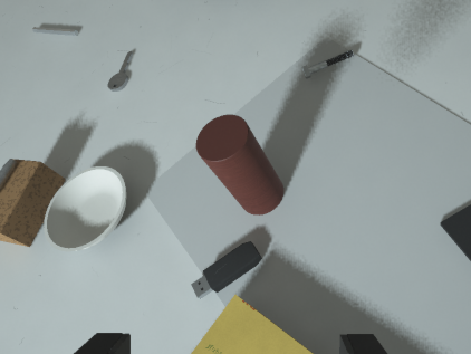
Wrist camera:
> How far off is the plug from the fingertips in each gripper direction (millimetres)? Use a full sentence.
The arm brings its fingertips to the plug by translating the gripper 219 mm left, 53 mm up and 238 mm forward.
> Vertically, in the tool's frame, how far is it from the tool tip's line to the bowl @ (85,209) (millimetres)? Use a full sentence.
To bring the jaws onto the bowl vertically in the wrist view, the gripper should travel 25 mm up.
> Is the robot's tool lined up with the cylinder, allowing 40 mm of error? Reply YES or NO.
NO.
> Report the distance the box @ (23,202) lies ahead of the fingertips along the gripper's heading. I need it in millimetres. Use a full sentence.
Looking down the gripper's axis, the fingertips are behind the box @ (23,202) by 230 mm.
